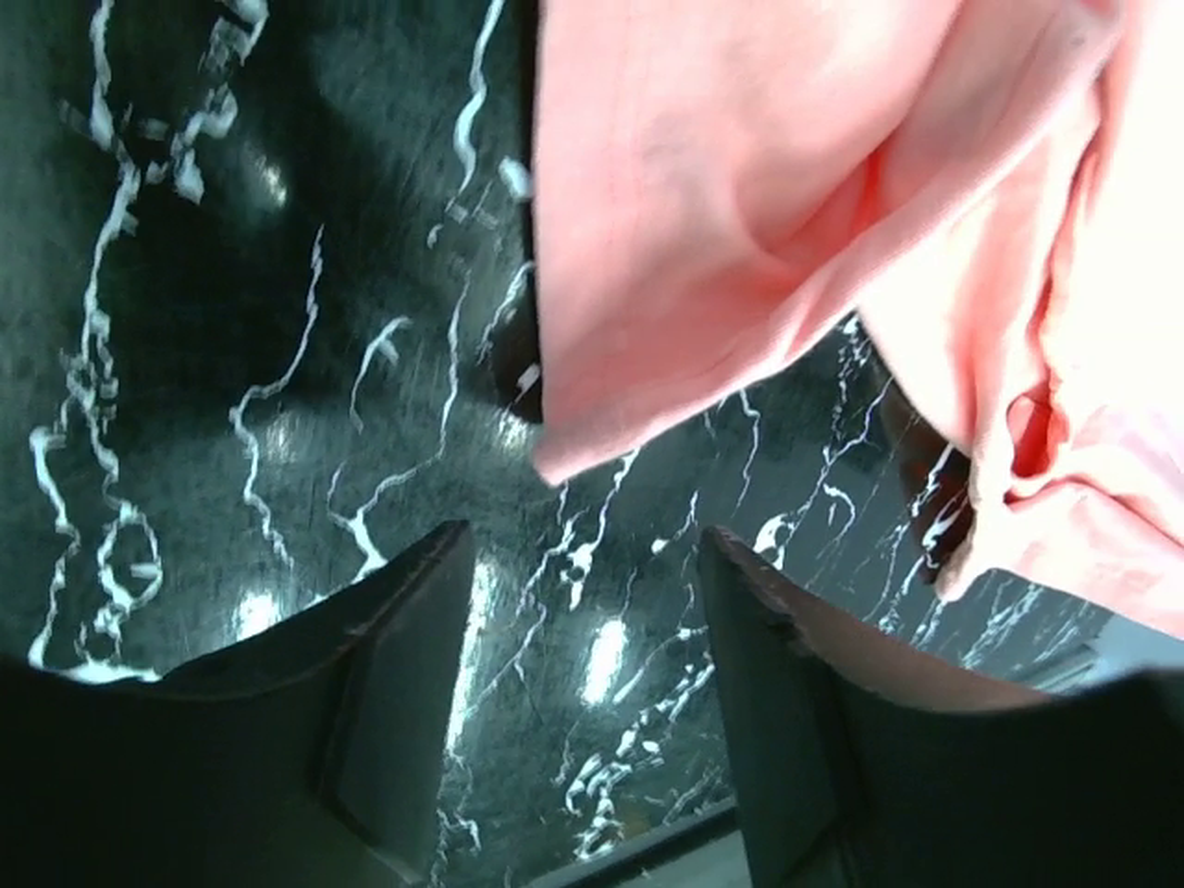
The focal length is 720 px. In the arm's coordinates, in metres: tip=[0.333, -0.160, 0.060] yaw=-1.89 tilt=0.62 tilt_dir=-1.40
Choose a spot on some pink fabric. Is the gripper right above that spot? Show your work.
Pink fabric: pixel (763, 167)
Going straight down, the gripper lands at: (485, 434)
Error right in the picture: about 0.067 m
Error up in the picture: about 0.062 m
Picture right, in the arm's axes = (cos(yaw), sin(yaw)) = (cos(-1.89), sin(-1.89)) = (-0.314, -0.949)
Picture up, in the arm's axes = (-sin(yaw), cos(yaw)) = (0.949, -0.314)
Move = error right * picture right + error up * picture up = 0.067 * (-0.314, -0.949) + 0.062 * (0.949, -0.314) = (0.038, -0.083) m
Target = tip + move = (0.333, -0.160) + (0.038, -0.083) = (0.371, -0.243) m
Length of the move = sqrt(0.038^2 + (-0.083)^2) = 0.091 m
Lined up (within 0.02 m)? 0.091 >= 0.02, so no
